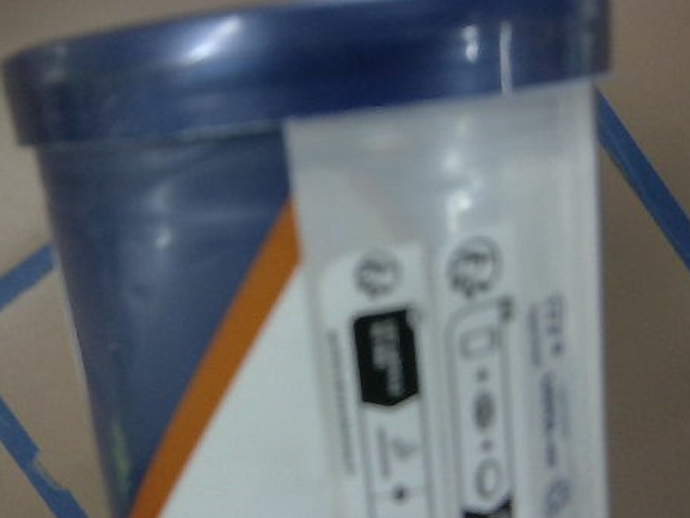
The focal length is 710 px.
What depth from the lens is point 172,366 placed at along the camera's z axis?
100mm

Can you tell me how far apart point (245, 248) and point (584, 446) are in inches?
2.99

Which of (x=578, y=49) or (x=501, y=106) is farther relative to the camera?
(x=578, y=49)

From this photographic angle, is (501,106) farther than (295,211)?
Yes

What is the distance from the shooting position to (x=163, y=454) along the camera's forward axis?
0.10m

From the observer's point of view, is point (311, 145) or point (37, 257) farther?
point (37, 257)

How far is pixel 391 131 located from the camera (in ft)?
0.32

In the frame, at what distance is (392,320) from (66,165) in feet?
0.17

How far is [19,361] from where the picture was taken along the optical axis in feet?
0.83

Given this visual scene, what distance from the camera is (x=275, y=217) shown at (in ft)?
0.31

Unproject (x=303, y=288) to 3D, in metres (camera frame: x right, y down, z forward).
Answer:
(-0.006, 0.004, 0.095)

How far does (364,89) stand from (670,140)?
0.20 metres

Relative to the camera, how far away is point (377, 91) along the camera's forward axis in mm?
96

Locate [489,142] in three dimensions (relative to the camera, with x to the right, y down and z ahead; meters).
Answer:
(0.022, -0.018, 0.112)

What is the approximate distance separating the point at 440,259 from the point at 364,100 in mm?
24

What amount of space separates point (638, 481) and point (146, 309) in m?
0.22

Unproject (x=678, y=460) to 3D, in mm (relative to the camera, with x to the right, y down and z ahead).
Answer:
(119, 72, 264)

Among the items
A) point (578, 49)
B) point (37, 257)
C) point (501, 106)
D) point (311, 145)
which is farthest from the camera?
point (37, 257)

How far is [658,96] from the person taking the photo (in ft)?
0.83

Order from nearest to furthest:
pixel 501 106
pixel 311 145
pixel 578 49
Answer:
1. pixel 311 145
2. pixel 501 106
3. pixel 578 49

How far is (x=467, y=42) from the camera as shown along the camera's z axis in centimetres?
11.0

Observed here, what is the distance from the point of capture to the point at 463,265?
0.10m

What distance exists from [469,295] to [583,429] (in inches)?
1.75
